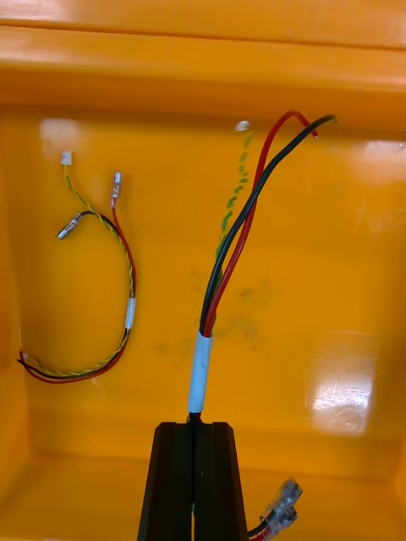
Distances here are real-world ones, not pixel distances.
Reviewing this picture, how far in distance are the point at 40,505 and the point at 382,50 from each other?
334 mm

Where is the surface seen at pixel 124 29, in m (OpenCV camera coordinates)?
(-0.028, -0.095, 0.130)

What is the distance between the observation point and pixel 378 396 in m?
0.252

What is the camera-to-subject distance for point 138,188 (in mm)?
211

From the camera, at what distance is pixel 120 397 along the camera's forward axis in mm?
258

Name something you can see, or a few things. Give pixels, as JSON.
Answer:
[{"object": "held cable", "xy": [200, 371]}]

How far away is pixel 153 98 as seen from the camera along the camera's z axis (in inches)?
6.62

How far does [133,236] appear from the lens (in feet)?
0.722

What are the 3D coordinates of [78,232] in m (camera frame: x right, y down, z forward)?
(-0.077, -0.025, 0.220)

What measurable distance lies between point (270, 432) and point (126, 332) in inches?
5.52

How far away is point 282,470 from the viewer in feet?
0.904

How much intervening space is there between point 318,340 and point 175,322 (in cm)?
10.3

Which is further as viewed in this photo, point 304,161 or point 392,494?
point 392,494

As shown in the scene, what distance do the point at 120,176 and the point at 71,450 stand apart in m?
0.227

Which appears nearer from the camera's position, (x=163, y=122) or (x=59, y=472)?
(x=163, y=122)

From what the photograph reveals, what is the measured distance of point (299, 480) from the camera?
0.272m

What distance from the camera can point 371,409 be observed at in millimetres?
256
